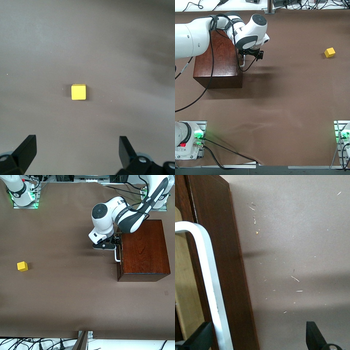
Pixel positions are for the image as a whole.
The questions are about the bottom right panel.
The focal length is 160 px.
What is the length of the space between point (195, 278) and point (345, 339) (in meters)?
0.261

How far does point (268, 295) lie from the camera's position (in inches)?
11.46

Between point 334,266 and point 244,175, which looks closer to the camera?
point 334,266

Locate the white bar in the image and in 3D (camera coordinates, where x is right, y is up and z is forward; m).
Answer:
(213, 299), at (-0.042, -0.031, 0.137)

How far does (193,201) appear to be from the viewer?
18.1 cm

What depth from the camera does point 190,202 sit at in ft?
0.575

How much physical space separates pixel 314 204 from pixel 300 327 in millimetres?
211

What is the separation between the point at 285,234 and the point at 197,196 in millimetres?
143

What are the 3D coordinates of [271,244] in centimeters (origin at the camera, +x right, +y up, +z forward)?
(1.6, 3.0, 27.9)

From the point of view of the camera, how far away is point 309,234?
0.854 feet

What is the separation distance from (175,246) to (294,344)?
0.259 metres

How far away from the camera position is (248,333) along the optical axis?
268mm

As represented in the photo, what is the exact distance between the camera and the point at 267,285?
0.949 ft

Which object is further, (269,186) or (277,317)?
(277,317)

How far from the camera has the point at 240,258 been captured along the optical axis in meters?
0.286

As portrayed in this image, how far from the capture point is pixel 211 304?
13.8 centimetres

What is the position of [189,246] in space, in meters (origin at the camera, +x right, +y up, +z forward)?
(-0.072, 0.015, 0.160)

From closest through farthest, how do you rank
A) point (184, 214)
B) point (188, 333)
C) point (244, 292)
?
point (188, 333)
point (184, 214)
point (244, 292)
